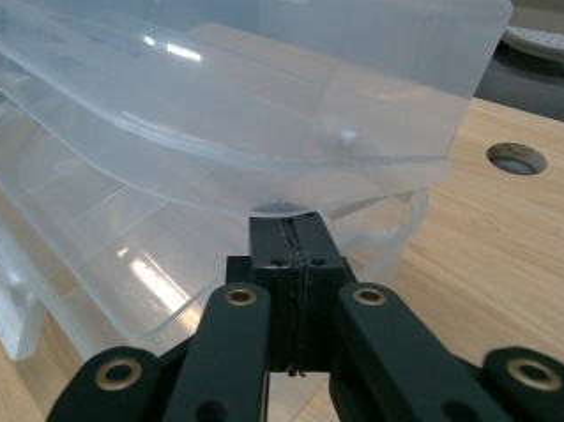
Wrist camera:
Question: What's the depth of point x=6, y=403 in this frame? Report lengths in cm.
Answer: 23.5 centimeters

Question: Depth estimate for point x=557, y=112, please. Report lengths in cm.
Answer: 144.7 centimeters

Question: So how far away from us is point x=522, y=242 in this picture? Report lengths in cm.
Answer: 31.2 centimeters

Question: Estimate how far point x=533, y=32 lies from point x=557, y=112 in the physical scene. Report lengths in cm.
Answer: 42.7 centimeters

